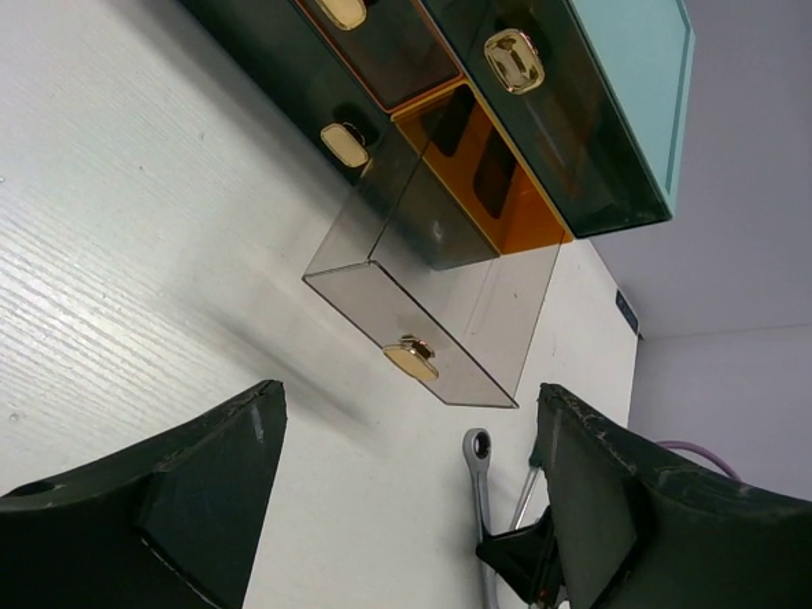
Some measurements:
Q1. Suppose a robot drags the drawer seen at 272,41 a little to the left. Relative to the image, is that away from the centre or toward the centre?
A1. Away from the centre.

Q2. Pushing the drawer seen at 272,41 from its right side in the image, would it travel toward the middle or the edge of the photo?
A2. The edge.

